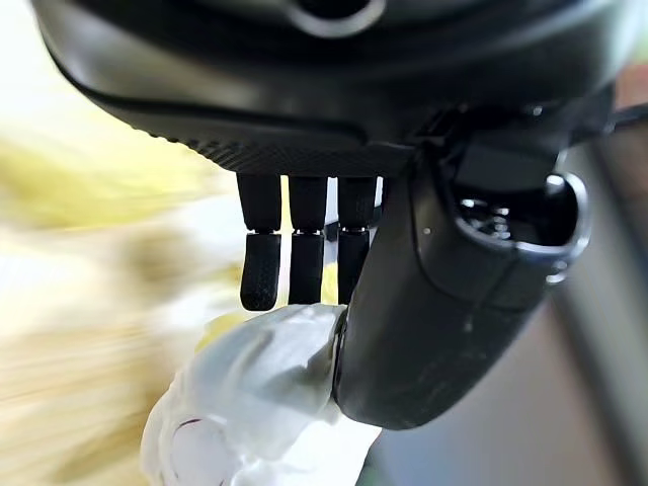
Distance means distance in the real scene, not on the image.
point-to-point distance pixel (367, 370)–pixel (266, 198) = 9.5 centimetres
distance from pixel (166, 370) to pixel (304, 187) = 19.9 centimetres
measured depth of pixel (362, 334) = 8.3 centimetres
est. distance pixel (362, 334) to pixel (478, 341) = 2.9 centimetres
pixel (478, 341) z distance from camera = 6.5 centimetres
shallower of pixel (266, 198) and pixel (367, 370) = pixel (367, 370)
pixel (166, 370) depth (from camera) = 24.5 centimetres
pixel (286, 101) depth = 5.0 centimetres
